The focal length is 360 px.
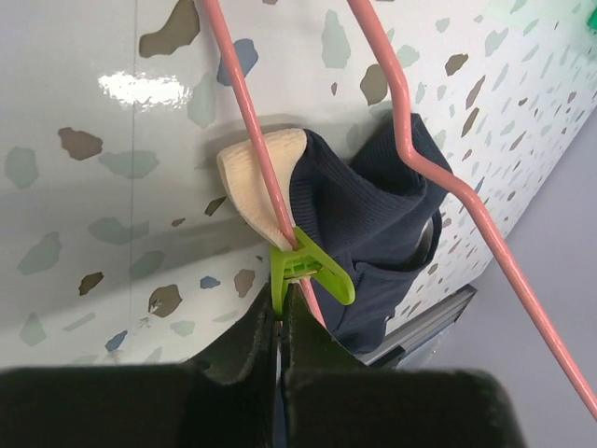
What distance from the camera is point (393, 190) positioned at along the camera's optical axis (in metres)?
0.17

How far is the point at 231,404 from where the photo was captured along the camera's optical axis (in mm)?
46

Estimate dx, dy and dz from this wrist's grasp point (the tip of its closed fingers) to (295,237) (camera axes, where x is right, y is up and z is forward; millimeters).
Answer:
(5, 20, -5)

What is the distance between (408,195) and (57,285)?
0.457ft

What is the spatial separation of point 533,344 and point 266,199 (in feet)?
1.90

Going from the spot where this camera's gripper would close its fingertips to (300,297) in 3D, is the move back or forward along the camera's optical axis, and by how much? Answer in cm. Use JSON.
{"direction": "back", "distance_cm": 2.4}

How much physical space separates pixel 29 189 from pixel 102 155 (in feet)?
0.07

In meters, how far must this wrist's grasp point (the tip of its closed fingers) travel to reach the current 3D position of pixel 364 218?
0.05

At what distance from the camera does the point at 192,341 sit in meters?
0.18

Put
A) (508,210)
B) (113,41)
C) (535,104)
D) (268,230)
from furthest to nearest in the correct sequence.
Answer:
(508,210), (535,104), (268,230), (113,41)

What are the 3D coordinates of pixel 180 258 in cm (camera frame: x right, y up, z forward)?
(-4.9, -1.2, 14.5)

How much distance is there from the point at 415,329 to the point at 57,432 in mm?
509

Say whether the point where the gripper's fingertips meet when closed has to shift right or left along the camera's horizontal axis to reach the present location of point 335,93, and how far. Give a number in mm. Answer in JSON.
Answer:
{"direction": "right", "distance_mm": 21}

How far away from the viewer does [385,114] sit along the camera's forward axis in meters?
0.18

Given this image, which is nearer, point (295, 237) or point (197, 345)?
point (295, 237)

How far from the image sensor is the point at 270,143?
0.13 meters

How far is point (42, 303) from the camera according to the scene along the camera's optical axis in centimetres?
11.7

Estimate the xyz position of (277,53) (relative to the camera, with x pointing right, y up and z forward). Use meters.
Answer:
(-0.009, 0.057, 0.120)

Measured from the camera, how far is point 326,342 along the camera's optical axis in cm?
8.7

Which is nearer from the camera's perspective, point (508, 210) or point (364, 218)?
point (364, 218)

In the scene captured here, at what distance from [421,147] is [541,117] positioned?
23.2 centimetres

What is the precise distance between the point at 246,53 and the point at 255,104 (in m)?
0.02

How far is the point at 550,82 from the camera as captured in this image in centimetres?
29.4

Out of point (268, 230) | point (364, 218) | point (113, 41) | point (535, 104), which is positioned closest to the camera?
point (113, 41)

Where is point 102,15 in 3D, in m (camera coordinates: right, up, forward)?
(-0.048, 0.050, 0.085)

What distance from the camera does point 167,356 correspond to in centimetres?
17.6

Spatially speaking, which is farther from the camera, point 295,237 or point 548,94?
point 548,94
